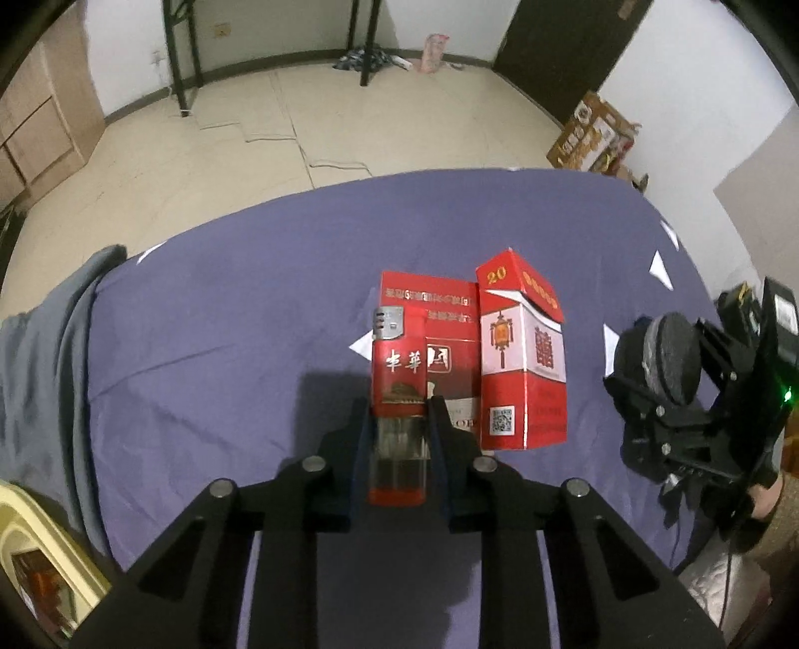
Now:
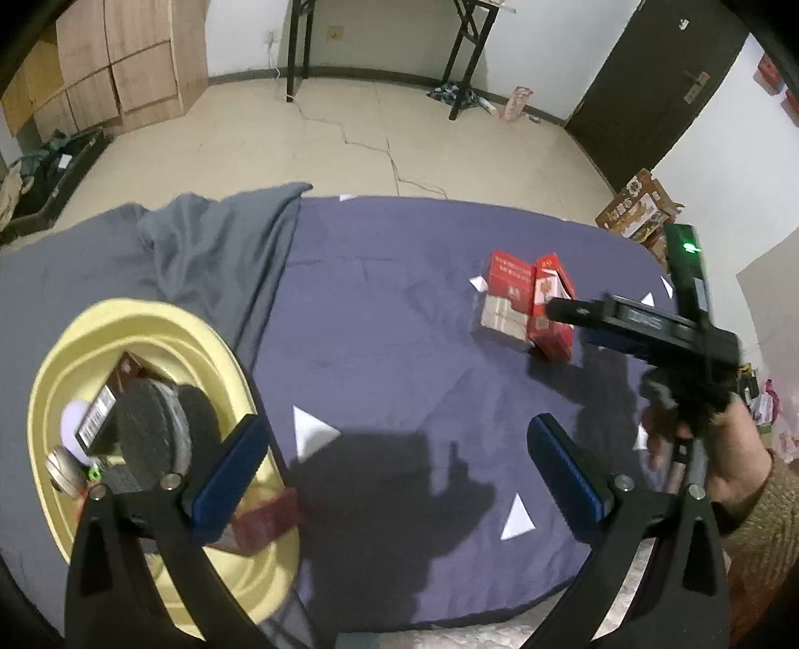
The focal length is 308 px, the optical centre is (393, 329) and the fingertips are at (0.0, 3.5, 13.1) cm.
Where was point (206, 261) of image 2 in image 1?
[25, 417]
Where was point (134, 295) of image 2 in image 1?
out of view
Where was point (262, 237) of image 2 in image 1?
[54, 365]
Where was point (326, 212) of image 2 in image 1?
[117, 291]
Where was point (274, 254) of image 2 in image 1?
[73, 388]
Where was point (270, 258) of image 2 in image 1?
[69, 395]
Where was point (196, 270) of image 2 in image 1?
[21, 433]
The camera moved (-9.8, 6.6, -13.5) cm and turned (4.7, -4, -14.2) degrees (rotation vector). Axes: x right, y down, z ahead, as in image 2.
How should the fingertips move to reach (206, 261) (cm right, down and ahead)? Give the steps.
Match in image 1: (25, 417)
Lens distortion: too large to triangulate
Estimated depth ~ 24.1 cm
Right of the camera ~ -17.1 cm
Down from the camera ~ -6.2 cm
Offset = (right, down, depth) - fingertips = (-17.1, -6.2, 24.1) - (0.0, 3.5, 13.1) = (-17.1, -9.7, 11.0) cm
Would closing now pinch that exact spot? no
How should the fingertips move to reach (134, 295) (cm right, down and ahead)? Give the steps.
Match in image 1: out of view, so can't triangulate
Estimated depth ~ 21.0 cm
Right of the camera ~ -24.1 cm
Down from the camera ~ -3.2 cm
Offset = (right, down, depth) - fingertips = (-24.1, -3.2, 21.0) - (0.0, 3.5, 13.1) = (-24.1, -6.7, 7.9) cm
Would closing now pinch that exact spot? no
